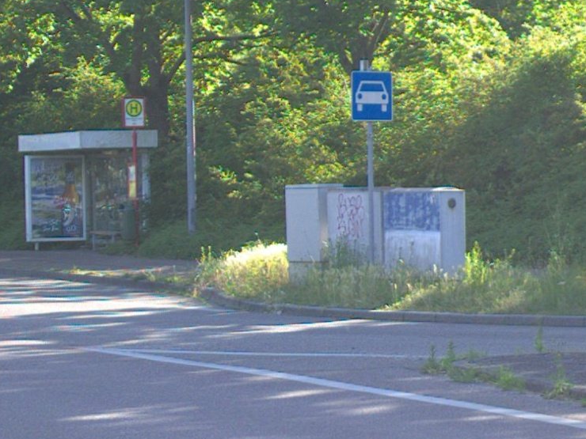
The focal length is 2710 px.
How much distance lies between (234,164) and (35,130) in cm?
1353

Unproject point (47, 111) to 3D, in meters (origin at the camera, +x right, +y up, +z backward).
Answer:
(-5.87, 2.57, -65.19)

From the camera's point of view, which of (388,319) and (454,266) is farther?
(454,266)

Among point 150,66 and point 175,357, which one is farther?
point 150,66

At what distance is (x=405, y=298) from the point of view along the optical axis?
3102 centimetres

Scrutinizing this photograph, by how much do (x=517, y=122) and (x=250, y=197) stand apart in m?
8.86

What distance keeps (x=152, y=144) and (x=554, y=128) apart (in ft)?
64.8

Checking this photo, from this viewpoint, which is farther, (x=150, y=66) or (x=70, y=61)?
(x=70, y=61)

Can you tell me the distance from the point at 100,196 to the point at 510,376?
128 ft

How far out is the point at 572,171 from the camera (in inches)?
1617

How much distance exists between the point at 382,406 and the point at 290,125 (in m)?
34.7

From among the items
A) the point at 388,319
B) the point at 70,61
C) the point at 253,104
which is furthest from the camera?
the point at 70,61

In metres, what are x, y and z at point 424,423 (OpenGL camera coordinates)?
(0.82, -1.27, -16.97)

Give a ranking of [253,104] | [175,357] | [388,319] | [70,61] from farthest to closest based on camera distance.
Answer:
1. [70,61]
2. [253,104]
3. [388,319]
4. [175,357]

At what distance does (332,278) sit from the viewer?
3299cm

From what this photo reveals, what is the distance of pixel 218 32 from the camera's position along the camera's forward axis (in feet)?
197

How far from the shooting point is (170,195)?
55365 mm

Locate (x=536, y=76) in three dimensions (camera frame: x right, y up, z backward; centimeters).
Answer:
(386, 225, -4289)

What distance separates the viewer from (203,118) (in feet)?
202

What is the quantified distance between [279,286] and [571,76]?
33.8ft

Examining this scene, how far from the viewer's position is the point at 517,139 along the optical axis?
42539 millimetres

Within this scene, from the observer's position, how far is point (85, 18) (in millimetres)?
66579

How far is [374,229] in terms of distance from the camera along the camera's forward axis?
3383cm
